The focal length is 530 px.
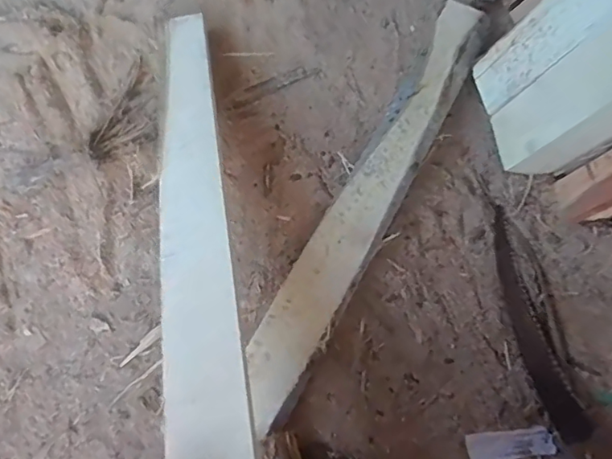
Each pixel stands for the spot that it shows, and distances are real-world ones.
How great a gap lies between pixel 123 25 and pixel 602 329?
98.0 centimetres

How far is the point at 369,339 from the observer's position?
2.558ft

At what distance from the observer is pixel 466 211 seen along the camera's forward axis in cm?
86.0

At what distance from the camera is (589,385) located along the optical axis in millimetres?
779

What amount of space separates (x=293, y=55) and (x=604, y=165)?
545 millimetres

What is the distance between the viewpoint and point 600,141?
0.780 meters

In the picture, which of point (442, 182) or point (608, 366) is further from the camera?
point (442, 182)

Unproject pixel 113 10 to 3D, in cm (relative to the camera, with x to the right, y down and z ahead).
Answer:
(-39.5, -45.1, 102.9)

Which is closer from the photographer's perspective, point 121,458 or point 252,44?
point 121,458

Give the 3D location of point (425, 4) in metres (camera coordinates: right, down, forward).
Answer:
(0.236, -0.445, 1.012)

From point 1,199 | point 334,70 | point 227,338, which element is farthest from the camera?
point 334,70

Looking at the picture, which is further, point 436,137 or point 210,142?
point 436,137

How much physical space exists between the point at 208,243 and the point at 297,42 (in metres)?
0.493

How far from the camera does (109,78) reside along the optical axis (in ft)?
3.152

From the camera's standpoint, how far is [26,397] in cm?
75.1

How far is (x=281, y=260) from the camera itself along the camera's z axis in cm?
82.6

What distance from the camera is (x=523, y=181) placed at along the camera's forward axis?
2.832ft

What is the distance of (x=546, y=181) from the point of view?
0.868 m

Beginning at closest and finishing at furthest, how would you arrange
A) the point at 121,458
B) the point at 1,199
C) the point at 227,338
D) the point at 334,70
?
the point at 227,338
the point at 121,458
the point at 1,199
the point at 334,70

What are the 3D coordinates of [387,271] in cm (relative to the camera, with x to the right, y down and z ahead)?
(11.9, 5.8, 81.0)

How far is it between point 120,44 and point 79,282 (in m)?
0.478

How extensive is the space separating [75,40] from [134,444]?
2.427 ft

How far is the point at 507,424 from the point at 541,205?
12.88 inches
